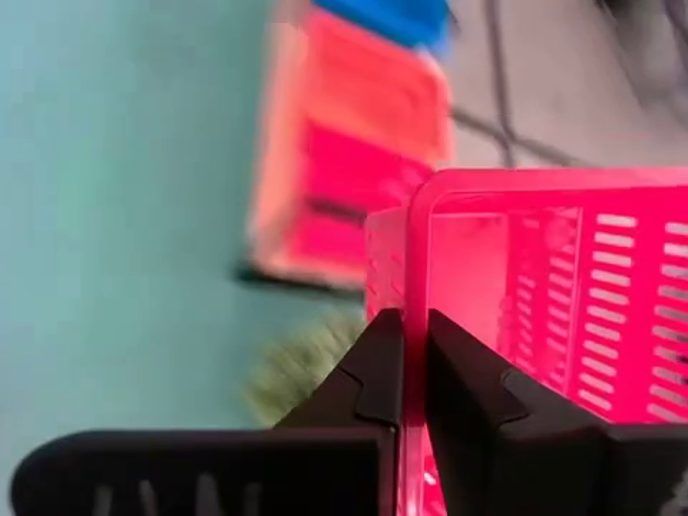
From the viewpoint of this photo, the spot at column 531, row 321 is 17.4 cm away.
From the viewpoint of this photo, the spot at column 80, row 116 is 41.2 cm away.
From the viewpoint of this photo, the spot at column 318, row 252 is 41.5 cm away.
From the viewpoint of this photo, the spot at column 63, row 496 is 3.7 cm away.
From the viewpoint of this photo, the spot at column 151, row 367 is 37.9 cm away.
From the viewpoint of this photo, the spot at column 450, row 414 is 7.4 cm away.
